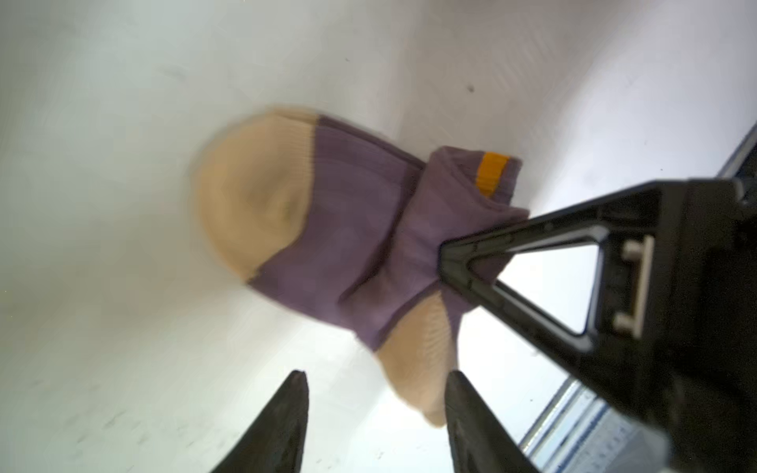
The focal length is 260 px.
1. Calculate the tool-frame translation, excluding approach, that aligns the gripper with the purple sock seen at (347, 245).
1.4 centimetres left and 2.5 centimetres up
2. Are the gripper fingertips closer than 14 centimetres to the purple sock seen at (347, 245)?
yes
